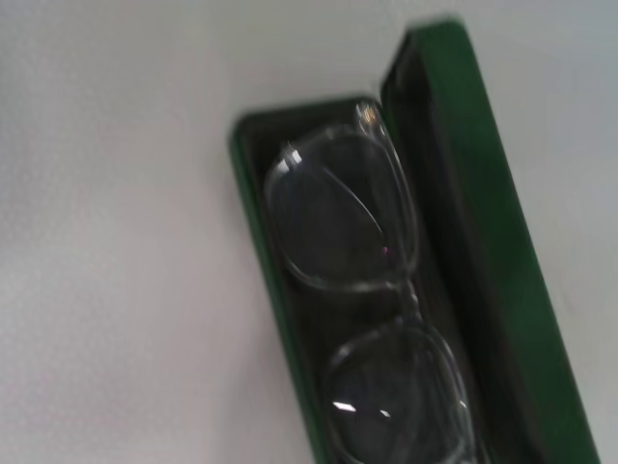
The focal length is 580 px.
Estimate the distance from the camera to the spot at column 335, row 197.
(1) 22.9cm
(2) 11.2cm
1
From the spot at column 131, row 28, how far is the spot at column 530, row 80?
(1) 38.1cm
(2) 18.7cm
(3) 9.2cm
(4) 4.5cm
2
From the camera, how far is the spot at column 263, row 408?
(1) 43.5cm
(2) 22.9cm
2
